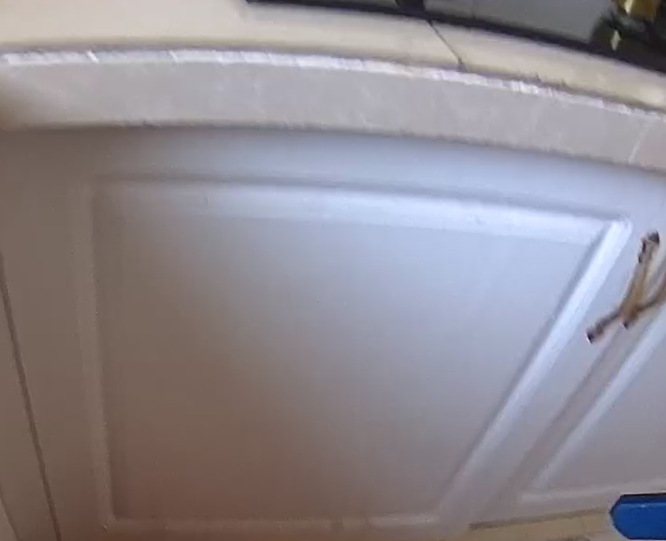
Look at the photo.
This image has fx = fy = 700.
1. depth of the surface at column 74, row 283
About 52.1 centimetres.
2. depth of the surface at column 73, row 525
About 79.2 centimetres.
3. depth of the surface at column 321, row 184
About 49.8 centimetres.
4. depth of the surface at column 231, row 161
About 46.9 centimetres.
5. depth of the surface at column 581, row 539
About 114.8 centimetres.
